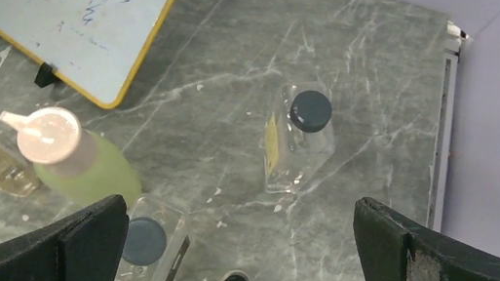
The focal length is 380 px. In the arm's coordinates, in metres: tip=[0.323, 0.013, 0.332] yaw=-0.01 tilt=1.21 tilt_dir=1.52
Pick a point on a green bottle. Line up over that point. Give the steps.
Green bottle: pixel (79, 164)
Where the gripper would land: (223, 258)
Gap right in the image ≈ -0.126 m
Gap up in the image ≈ 0.064 m
Image right, in the arm's axes = (cos(yaw), sin(yaw)) = (cos(-0.01), sin(-0.01)) = (1.000, -0.010)
Image up, in the arm's axes = (-sin(yaw), cos(yaw)) = (0.010, 1.000)
Move = gap right · image right + gap up · image up = -0.126 · (1.000, -0.010) + 0.064 · (0.010, 1.000) = (-0.125, 0.065) m
Target = tip + move = (0.323, 0.013) + (-0.125, 0.065) = (0.198, 0.078) m
Length of the move = √((-0.125)² + 0.065²) = 0.141 m
Already lined up (within 0.02 m)? 0.141 ≥ 0.02, so no
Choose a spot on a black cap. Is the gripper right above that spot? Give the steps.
Black cap: pixel (311, 107)
Where the gripper would land: (223, 258)
Gap right in the image ≈ 0.068 m
Gap up in the image ≈ 0.115 m
Image right, in the arm's axes = (cos(yaw), sin(yaw)) = (cos(-0.01), sin(-0.01)) = (1.000, -0.010)
Image up, in the arm's axes = (-sin(yaw), cos(yaw)) = (0.010, 1.000)
Move = gap right · image right + gap up · image up = 0.068 · (1.000, -0.010) + 0.115 · (0.010, 1.000) = (0.069, 0.114) m
Target = tip + move = (0.323, 0.013) + (0.069, 0.114) = (0.392, 0.127) m
Length of the move = √(0.069² + 0.114²) = 0.133 m
Lined up (within 0.02 m)? 0.133 ≥ 0.02, so no
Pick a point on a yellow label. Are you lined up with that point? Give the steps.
Yellow label: pixel (272, 132)
Where the gripper would land: (223, 258)
Gap right in the image ≈ 0.045 m
Gap up in the image ≈ 0.120 m
Image right, in the arm's axes = (cos(yaw), sin(yaw)) = (cos(-0.01), sin(-0.01)) = (1.000, -0.010)
Image up, in the arm's axes = (-sin(yaw), cos(yaw)) = (0.010, 1.000)
Move = gap right · image right + gap up · image up = 0.045 · (1.000, -0.010) + 0.120 · (0.010, 1.000) = (0.046, 0.120) m
Target = tip + move = (0.323, 0.013) + (0.046, 0.120) = (0.369, 0.133) m
Length of the move = √(0.046² + 0.120²) = 0.129 m
Lined up (within 0.02 m)? 0.129 ≥ 0.02, so no
